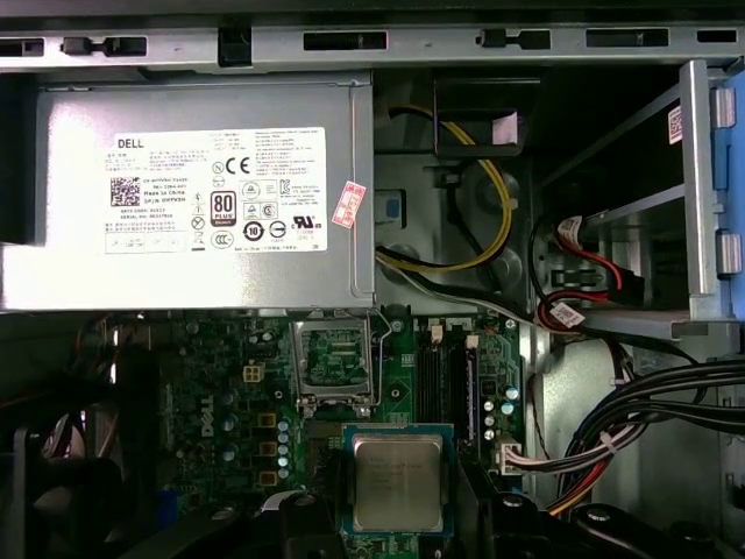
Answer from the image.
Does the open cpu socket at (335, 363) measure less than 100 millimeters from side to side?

Yes

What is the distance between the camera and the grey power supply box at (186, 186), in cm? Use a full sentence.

The distance from the camera to the grey power supply box at (186, 186) is 15.7 centimeters.

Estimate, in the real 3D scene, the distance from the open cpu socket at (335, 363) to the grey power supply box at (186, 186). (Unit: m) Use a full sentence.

The distance separating the open cpu socket at (335, 363) and the grey power supply box at (186, 186) is roughly 0.167 meters.

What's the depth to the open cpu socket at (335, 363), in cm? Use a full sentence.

The open cpu socket at (335, 363) has a depth from the camera of 29.6 centimeters.

